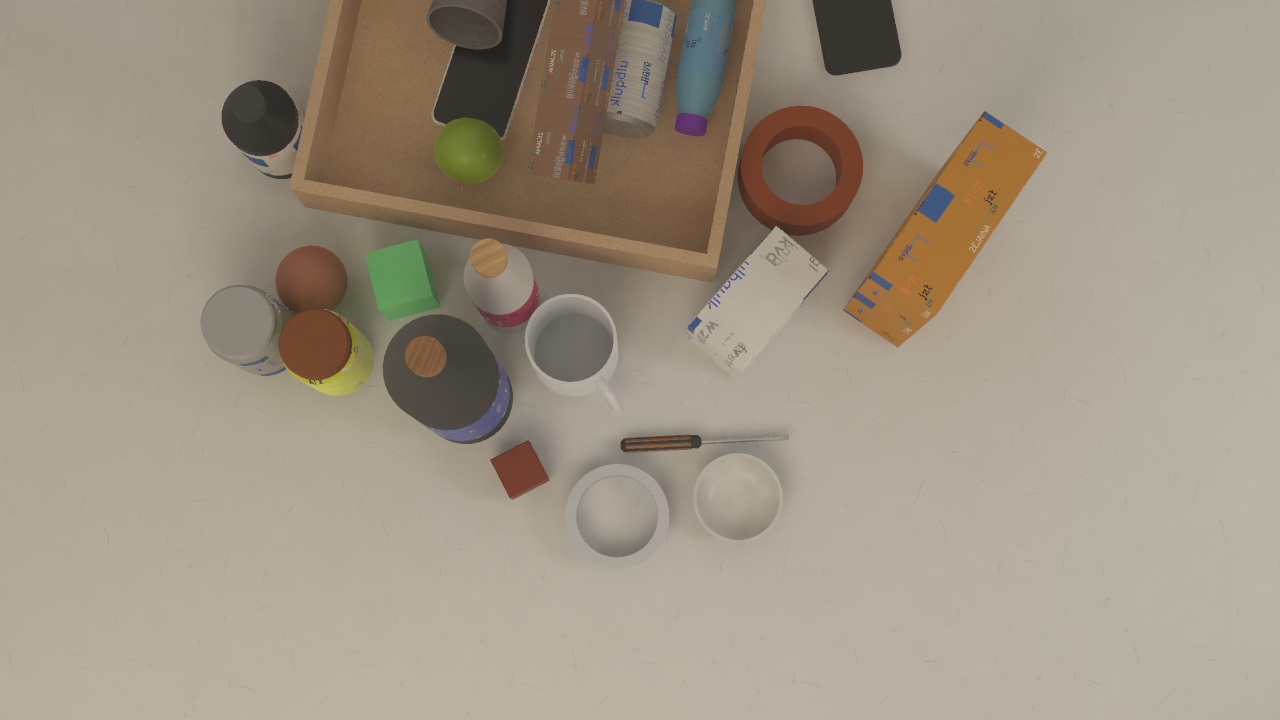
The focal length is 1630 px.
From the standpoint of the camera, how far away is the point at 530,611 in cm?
152.5

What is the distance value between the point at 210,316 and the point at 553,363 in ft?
1.048

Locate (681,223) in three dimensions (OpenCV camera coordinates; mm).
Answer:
(40, -131, 1570)

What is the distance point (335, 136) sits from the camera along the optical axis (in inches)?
62.21

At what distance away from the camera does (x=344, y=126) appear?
1581 millimetres

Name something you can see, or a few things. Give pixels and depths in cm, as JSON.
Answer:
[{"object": "bottle", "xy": [703, 63], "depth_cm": 154.4}, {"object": "block", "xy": [402, 280], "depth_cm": 149.8}]

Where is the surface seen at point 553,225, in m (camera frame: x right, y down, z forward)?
(-0.083, -0.129, 1.569)

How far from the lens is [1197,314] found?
1.562 metres

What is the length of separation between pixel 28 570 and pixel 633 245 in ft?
2.111

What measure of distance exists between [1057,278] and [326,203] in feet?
2.295

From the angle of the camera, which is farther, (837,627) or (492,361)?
(837,627)

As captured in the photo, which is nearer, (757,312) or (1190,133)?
(757,312)

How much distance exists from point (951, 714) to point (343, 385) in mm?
638

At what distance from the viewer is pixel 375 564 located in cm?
153.1

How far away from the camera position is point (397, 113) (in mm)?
1583

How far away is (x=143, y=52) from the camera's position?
1.594 m

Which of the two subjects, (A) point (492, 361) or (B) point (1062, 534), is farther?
(B) point (1062, 534)

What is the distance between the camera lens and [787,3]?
5.253 ft
